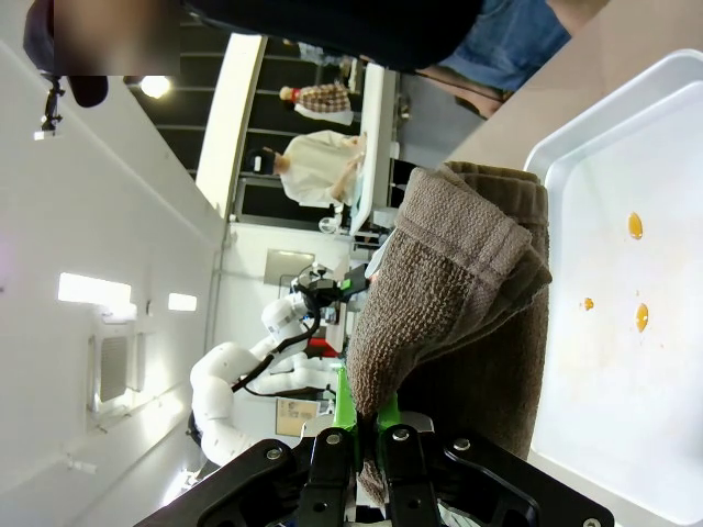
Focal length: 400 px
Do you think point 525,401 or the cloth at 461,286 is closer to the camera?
The cloth at 461,286

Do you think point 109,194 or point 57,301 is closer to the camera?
Point 57,301

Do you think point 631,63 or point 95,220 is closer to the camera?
Point 631,63

